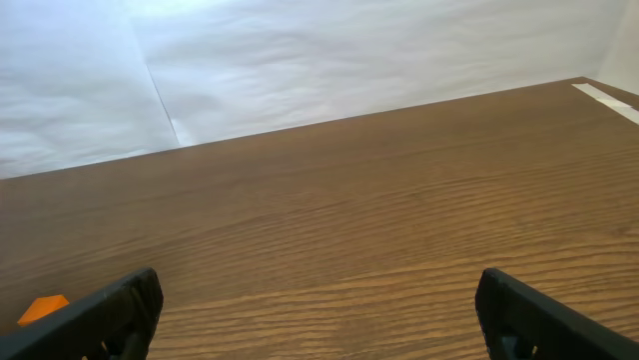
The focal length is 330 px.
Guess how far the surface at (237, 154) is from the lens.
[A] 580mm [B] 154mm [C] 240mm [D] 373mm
A
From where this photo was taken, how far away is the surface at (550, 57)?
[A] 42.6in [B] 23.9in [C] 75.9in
B
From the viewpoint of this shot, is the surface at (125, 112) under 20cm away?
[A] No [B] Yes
A
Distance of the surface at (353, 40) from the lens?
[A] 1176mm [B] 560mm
B
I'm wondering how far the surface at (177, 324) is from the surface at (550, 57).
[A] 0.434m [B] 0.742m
B
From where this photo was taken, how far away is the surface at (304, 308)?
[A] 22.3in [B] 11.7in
B
